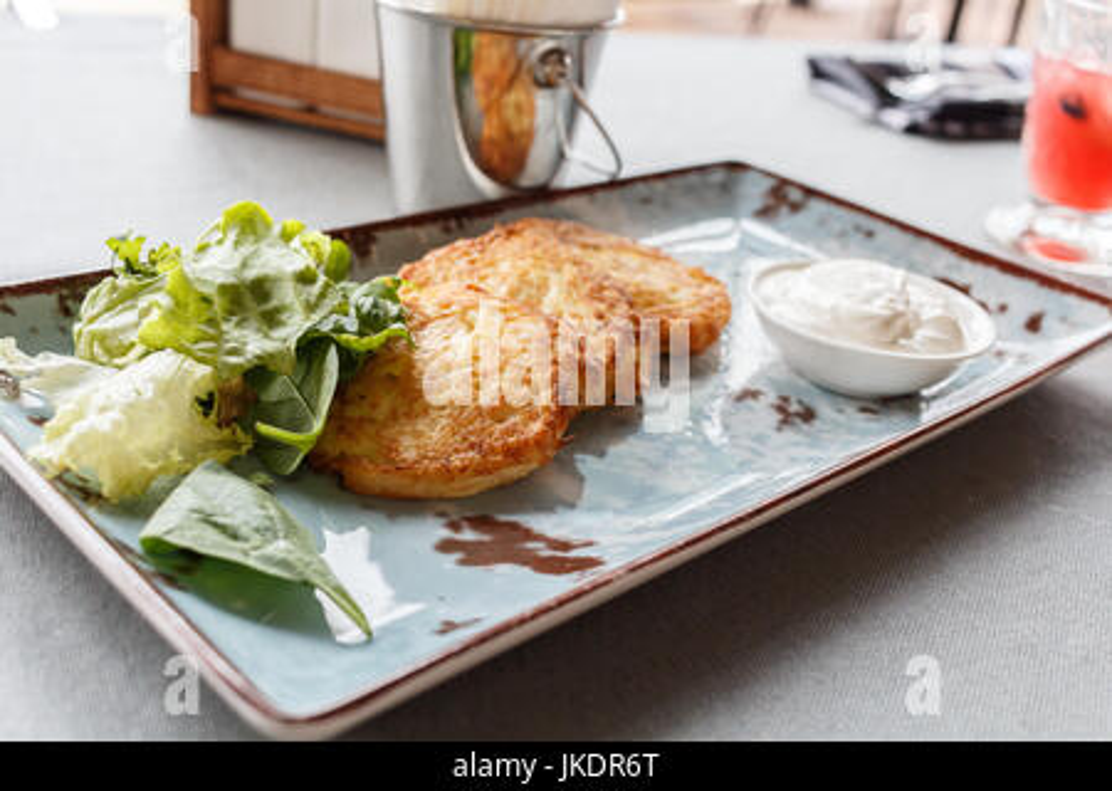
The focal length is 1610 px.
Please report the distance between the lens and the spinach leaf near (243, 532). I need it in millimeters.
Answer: 415 millimeters
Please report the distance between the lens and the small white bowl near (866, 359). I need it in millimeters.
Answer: 542 millimeters
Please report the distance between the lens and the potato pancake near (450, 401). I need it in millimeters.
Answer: 486 millimeters
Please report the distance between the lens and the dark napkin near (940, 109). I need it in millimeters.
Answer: 912 millimeters
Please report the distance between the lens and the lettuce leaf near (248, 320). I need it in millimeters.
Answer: 470 millimeters
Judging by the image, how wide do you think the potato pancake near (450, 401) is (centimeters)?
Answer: 8 centimeters
